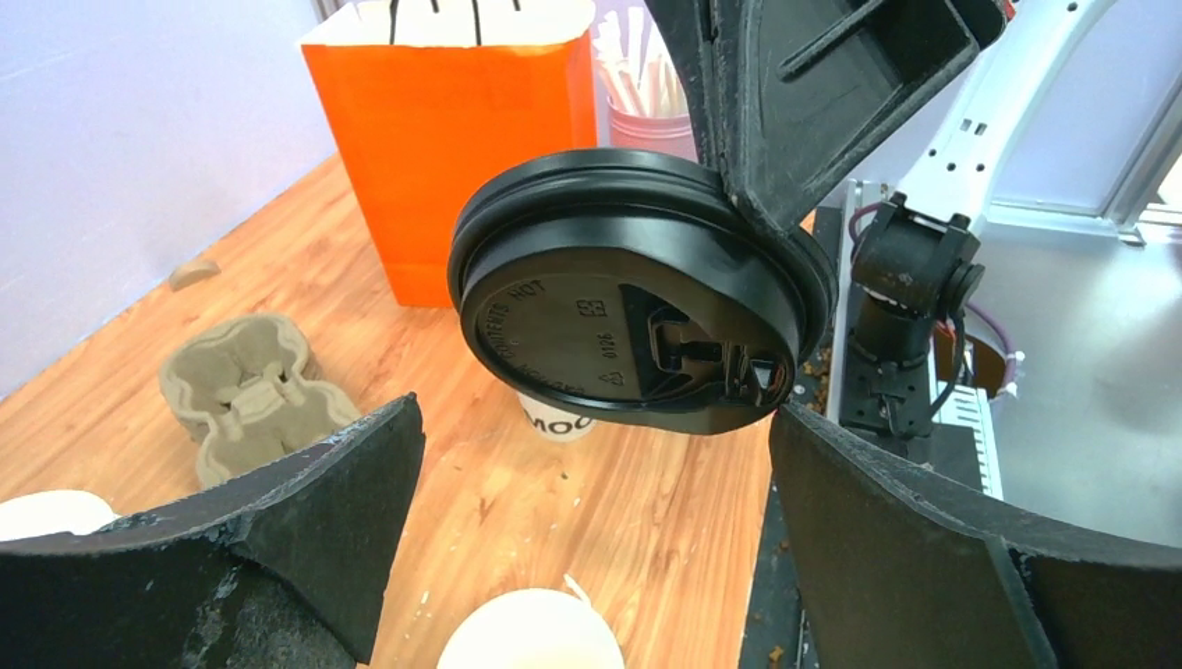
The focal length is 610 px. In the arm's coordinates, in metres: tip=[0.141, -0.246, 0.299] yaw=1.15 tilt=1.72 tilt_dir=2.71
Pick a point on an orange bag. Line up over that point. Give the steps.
Orange bag: at (445, 112)
Going straight down, the gripper lands at: (596, 410)
Error right in the picture ≈ -0.128 m
Error up in the picture ≈ 0.374 m
Picture right, in the arm's axes = (cos(yaw), sin(yaw)) = (cos(1.15), sin(1.15)) = (0.408, 0.913)
Picture up, in the arm's axes = (-sin(yaw), cos(yaw)) = (-0.913, 0.408)
Move = error right * picture right + error up * picture up = -0.128 * (0.408, 0.913) + 0.374 * (-0.913, 0.408) = (-0.394, 0.036) m
New position = tip + move = (0.141, -0.246) + (-0.394, 0.036) = (-0.253, -0.210) m
Length of the move = sqrt((-0.394)^2 + 0.036^2) = 0.396 m
Lined up to begin with (within 0.02 m)? 0.396 >= 0.02, so no
